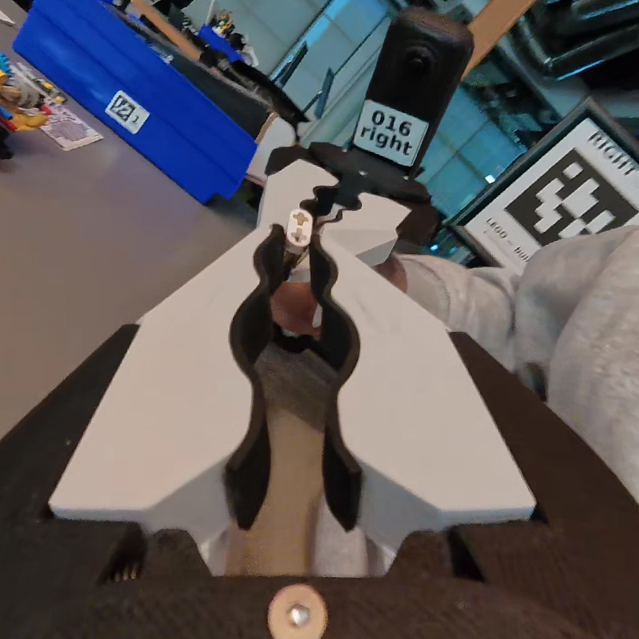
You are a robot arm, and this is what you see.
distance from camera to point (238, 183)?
58.1 cm
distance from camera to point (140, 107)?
53.7 cm
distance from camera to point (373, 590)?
5.5 cm
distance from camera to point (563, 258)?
41.0 cm
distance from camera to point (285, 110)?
175.9 cm
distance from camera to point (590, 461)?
7.4 cm
